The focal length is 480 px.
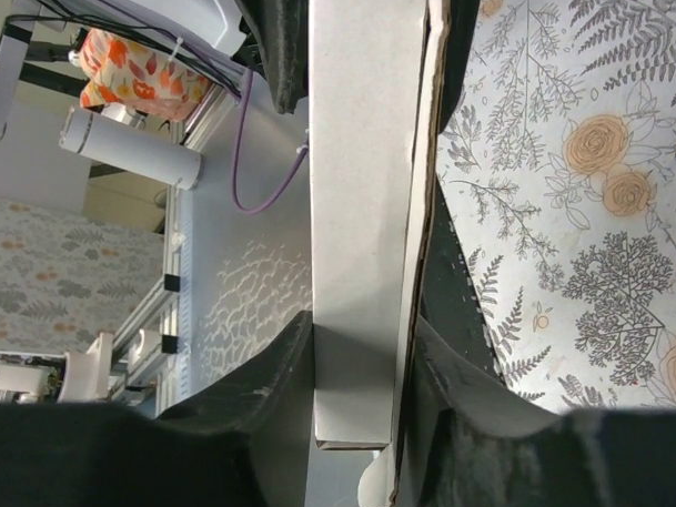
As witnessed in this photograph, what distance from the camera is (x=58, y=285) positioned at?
81.29 inches

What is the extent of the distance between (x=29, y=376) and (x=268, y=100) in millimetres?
660

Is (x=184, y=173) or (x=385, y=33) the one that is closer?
(x=385, y=33)

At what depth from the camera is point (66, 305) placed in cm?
203.6

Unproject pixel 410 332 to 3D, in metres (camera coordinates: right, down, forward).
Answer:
(0.017, 0.019, 0.115)

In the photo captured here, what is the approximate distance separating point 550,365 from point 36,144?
2736mm

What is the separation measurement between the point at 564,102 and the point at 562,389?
0.623 ft

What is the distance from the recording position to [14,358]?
2.937 ft

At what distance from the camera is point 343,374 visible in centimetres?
13.1

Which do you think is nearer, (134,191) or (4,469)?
(4,469)

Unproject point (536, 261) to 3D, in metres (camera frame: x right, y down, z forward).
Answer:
(0.130, 0.005, 0.307)

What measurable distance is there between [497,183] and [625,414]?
33.6 cm

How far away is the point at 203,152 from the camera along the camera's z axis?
0.87 m

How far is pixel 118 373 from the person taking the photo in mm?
920

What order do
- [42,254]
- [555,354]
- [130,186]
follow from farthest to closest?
1. [130,186]
2. [42,254]
3. [555,354]

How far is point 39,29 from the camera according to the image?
1.19 m

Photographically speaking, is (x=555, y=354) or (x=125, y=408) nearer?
(x=125, y=408)

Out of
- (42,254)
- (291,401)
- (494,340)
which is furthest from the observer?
(42,254)

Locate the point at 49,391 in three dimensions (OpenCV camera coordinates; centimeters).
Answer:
(-53.1, 25.4, 90.2)

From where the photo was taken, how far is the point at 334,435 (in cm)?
13.8

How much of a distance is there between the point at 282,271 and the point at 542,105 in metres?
0.33

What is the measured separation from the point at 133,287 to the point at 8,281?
18.89 inches

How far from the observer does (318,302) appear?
127 millimetres
